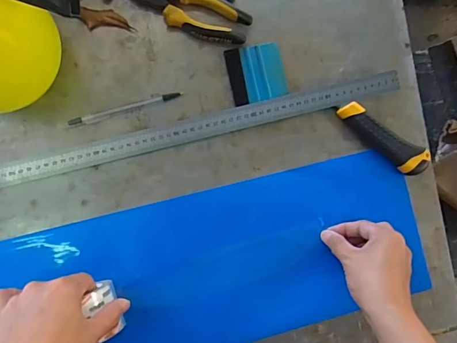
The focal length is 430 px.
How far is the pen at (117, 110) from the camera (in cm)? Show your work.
Edge pixels: (67, 124), (182, 94)
Real size across the view ≈ 14.7 cm
Size in pixels = sqrt((182 - 67)^2 + (124 - 94)^2) = 119 px
Distance from the camera = focal length * real size / size in pixels = 430 * 14.7 / 119 = 53.1 cm
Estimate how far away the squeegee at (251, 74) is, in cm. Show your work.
Edge pixels: (250, 45), (262, 100)
Real size across the view ≈ 7.3 cm
Size in pixels = sqrt((262 - 250)^2 + (100 - 45)^2) = 56 px
Distance from the camera = focal length * real size / size in pixels = 430 * 7.3 / 56 = 56.1 cm
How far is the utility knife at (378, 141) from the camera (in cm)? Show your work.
Edge pixels: (337, 109), (426, 168)
Real size across the view ≈ 14.0 cm
Size in pixels = sqrt((426 - 337)^2 + (168 - 109)^2) = 107 px
Distance from the camera = focal length * real size / size in pixels = 430 * 14.0 / 107 = 56.3 cm
